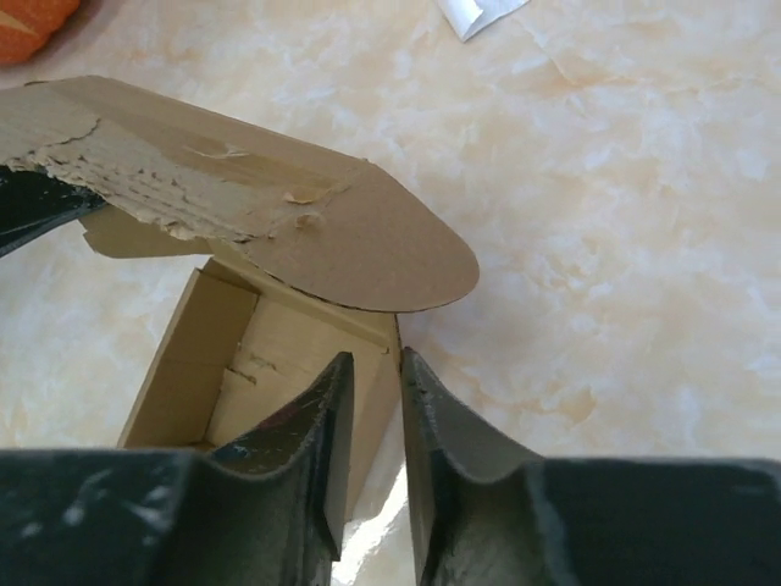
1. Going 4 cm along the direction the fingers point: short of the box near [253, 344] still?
Yes.
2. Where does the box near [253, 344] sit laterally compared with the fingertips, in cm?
Left by 8.3 cm.
